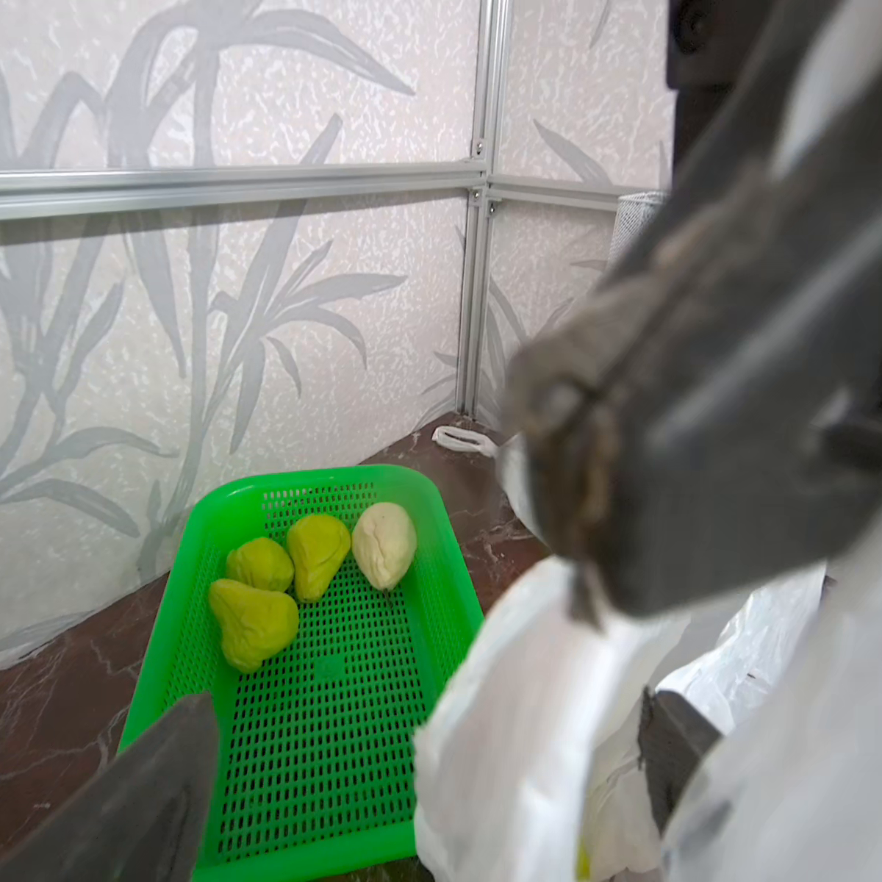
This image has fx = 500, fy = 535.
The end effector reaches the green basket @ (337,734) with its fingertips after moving 7.9 centimetres left, 32.4 centimetres down and 21.5 centimetres forward.
